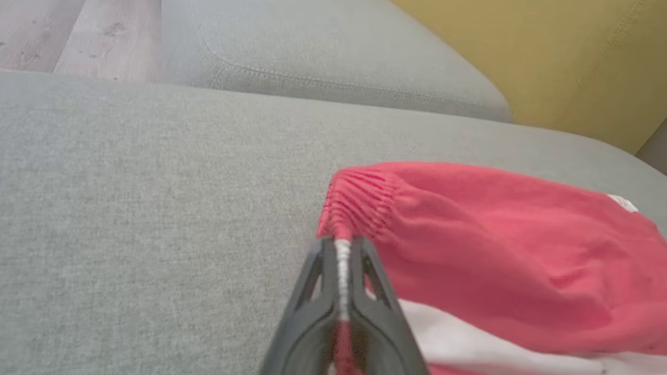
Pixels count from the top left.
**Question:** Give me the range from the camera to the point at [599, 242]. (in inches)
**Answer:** About 9.8 inches

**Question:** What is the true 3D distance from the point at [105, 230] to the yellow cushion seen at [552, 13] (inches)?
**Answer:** About 31.1 inches

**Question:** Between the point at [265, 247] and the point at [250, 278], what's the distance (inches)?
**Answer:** About 0.8 inches

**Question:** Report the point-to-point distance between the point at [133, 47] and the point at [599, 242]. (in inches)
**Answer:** About 52.7 inches

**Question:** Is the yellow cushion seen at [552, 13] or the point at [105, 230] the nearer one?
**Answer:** The point at [105, 230]

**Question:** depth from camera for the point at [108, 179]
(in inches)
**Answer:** About 8.0 inches

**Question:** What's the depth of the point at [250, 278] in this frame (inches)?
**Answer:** About 7.0 inches

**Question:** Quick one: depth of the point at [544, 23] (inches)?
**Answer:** About 28.3 inches

